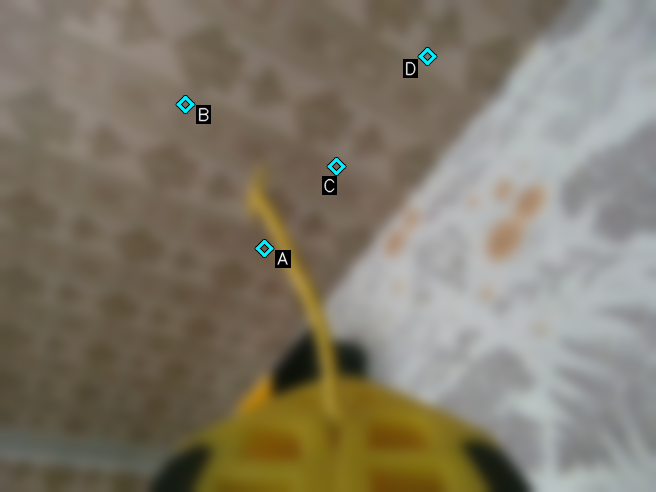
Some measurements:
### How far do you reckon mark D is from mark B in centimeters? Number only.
26.7

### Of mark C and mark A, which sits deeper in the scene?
mark A

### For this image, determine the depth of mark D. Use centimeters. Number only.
42.5

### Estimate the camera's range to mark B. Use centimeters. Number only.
43.4

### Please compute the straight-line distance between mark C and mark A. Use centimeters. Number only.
16.5

